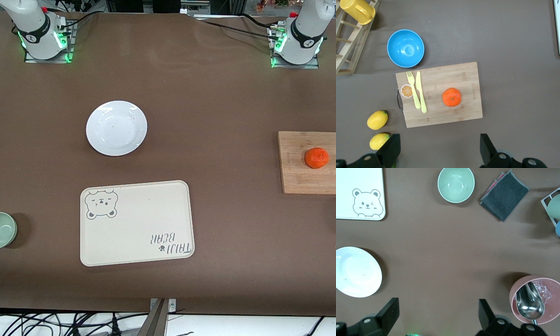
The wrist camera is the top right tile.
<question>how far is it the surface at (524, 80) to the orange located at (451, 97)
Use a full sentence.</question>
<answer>The Euclidean distance from the surface at (524, 80) to the orange located at (451, 97) measures 31.7cm.</answer>
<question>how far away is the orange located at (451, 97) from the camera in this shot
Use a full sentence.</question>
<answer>From the viewpoint of this photo, the orange located at (451, 97) is 49.7cm away.</answer>
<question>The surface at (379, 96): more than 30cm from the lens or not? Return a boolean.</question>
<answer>true</answer>
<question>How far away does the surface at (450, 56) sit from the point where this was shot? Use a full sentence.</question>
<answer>The surface at (450, 56) sits 54.4cm from the camera.</answer>
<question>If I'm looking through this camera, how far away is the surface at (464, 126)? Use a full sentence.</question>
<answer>Measured from the camera, the surface at (464, 126) is 58.9cm away.</answer>
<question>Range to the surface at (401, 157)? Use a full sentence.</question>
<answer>The distance from the camera to the surface at (401, 157) is 61.0cm.</answer>
